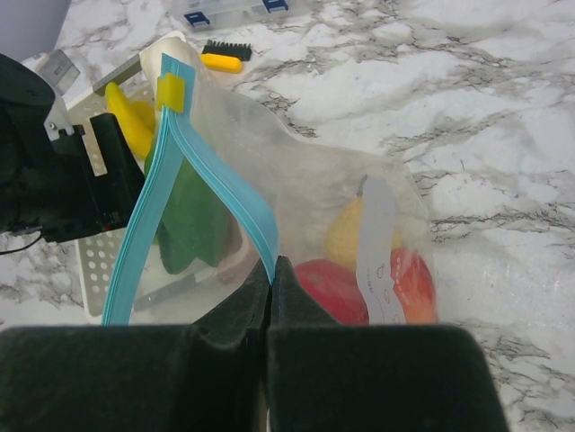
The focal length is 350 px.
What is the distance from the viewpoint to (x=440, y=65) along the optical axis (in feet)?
1.239

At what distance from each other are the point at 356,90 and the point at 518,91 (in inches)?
6.45

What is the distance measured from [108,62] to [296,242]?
18.02 inches

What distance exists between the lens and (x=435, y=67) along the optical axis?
1.245ft

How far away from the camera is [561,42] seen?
1.116 ft

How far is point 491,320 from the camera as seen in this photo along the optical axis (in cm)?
31.6

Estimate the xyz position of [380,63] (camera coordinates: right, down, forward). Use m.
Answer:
(0.104, -0.177, 0.403)

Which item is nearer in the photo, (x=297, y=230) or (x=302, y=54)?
(x=297, y=230)

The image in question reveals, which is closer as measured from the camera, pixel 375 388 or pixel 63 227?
pixel 375 388

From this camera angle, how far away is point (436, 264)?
0.341 m

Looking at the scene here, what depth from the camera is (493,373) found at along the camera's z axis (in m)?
0.307

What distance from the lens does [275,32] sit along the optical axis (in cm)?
46.5

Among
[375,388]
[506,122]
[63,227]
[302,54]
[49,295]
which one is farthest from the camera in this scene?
[49,295]

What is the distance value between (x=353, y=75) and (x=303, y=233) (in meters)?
0.195

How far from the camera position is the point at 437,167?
1.176 ft

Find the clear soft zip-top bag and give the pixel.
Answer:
(305, 180)

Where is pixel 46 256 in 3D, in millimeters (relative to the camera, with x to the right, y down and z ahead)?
(-376, 60, 539)

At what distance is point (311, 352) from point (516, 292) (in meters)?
0.350
